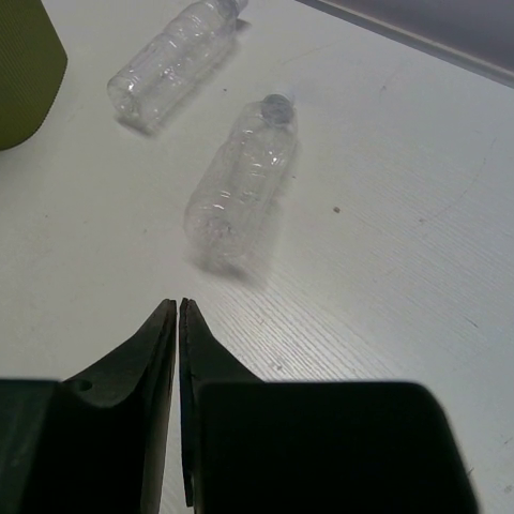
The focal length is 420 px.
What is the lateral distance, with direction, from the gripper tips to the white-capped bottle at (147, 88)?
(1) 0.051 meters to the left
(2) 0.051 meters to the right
1

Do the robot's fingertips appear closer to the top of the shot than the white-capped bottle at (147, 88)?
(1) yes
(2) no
2

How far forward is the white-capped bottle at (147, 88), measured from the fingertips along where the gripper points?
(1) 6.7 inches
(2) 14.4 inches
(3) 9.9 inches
2

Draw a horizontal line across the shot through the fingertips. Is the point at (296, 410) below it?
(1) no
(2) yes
2

